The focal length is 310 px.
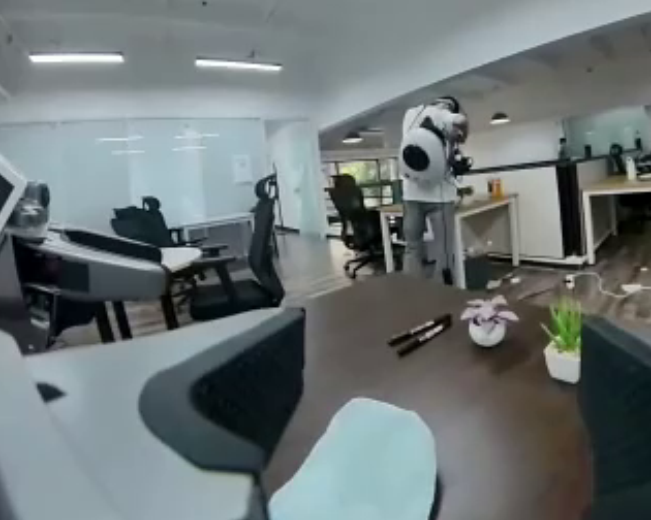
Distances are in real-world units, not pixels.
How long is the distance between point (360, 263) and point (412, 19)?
3090mm

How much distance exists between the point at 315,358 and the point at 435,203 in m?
1.754

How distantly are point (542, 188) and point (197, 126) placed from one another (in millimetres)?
5080

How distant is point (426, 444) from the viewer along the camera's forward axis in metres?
0.303

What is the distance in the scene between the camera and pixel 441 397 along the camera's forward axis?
42.6 cm

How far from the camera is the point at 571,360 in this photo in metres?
0.331

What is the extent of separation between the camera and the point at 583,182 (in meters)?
2.076

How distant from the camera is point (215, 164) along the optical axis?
16.857ft

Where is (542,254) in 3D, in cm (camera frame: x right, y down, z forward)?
(193.1, 5.6, 242.5)

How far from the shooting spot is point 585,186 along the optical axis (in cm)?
207.6

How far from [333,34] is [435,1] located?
7.158 feet

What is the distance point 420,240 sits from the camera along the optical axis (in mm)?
2279

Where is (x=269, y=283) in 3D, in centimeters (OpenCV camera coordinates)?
(-35.0, 15.2, 209.9)

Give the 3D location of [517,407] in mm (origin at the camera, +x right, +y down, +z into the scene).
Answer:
(224, 205, 352)

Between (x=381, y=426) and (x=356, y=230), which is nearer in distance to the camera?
(x=381, y=426)

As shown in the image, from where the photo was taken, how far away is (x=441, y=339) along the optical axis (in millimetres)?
571

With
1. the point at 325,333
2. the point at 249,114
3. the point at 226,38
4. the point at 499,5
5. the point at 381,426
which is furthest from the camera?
the point at 249,114

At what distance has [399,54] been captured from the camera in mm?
3338

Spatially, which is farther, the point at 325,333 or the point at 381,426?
the point at 325,333

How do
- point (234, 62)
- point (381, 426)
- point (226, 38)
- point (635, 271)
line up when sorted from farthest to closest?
point (226, 38)
point (234, 62)
point (635, 271)
point (381, 426)

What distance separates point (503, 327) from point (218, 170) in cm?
534.9

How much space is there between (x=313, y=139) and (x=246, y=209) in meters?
1.733
